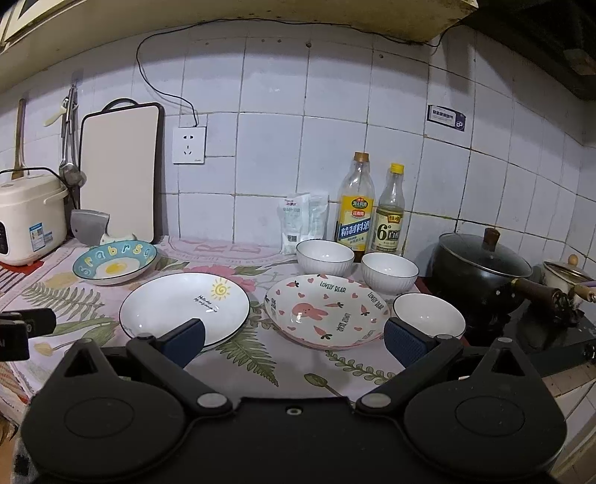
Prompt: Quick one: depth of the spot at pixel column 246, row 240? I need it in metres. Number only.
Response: 0.705

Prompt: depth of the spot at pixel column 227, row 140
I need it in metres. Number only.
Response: 0.607

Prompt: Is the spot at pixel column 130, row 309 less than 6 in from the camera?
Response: no

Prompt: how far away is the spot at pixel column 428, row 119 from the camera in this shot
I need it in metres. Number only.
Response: 0.583

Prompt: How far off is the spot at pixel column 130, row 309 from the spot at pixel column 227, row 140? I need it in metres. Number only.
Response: 0.442

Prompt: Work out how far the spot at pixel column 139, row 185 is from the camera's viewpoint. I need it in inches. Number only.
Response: 23.7

